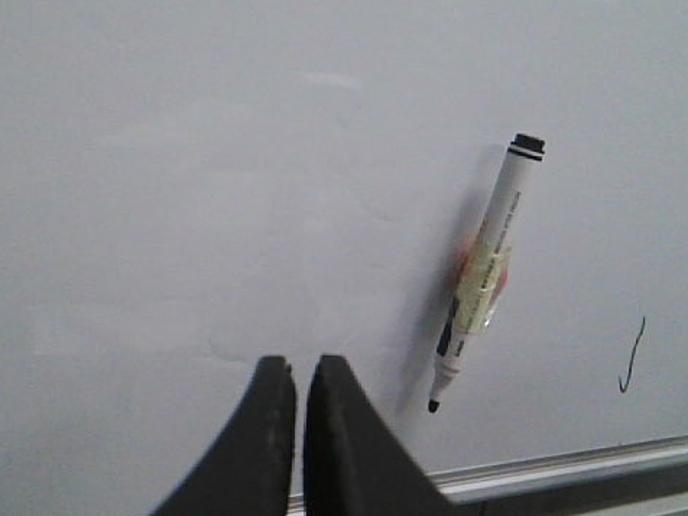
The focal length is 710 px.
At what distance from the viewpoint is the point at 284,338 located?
1.026 feet

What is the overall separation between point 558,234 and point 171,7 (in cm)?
21.5

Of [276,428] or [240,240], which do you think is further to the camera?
[240,240]

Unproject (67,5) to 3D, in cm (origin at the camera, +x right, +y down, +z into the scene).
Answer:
(-9.2, -8.4, 22.8)

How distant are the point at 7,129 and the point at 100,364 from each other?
0.099 m

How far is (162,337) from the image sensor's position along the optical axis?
28.9cm

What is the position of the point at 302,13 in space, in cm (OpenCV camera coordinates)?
(-1.5, -9.2, 26.3)

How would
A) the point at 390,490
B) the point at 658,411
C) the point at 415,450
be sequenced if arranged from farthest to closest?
the point at 658,411, the point at 415,450, the point at 390,490

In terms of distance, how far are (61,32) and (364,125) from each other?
0.122m

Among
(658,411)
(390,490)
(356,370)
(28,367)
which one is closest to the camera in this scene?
(390,490)

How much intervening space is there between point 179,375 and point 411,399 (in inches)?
4.62

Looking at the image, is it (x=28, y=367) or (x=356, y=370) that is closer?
(x=28, y=367)

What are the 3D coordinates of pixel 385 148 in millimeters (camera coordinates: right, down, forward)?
(17, -46, 299)

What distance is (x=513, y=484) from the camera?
40.6cm

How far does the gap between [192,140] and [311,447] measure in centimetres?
18.6

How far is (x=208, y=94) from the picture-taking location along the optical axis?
0.260 m

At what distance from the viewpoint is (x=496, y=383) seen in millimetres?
374

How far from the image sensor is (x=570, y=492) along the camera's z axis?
0.438m

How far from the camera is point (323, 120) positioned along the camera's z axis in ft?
0.928

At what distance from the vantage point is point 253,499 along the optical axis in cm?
7.5

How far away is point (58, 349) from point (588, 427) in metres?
0.290

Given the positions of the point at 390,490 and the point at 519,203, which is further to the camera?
the point at 519,203

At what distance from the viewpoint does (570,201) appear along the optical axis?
353 mm
